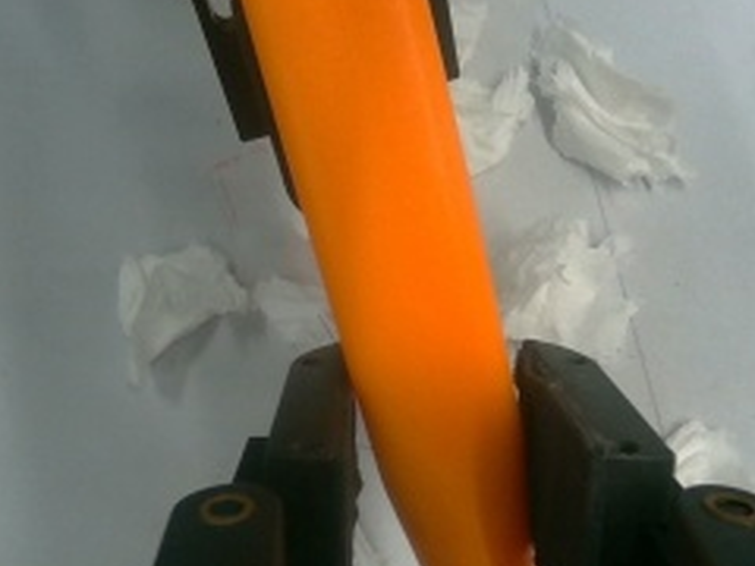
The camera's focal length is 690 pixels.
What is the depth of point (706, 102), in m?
0.221
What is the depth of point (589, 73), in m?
0.219
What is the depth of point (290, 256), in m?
0.203
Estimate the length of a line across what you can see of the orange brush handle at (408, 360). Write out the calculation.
Physical size ≈ 2.1 cm
Edge pixels: (353, 376), (501, 334)
Size in pixels = √((501 - 353)² + (376 - 334)²) = 154 px
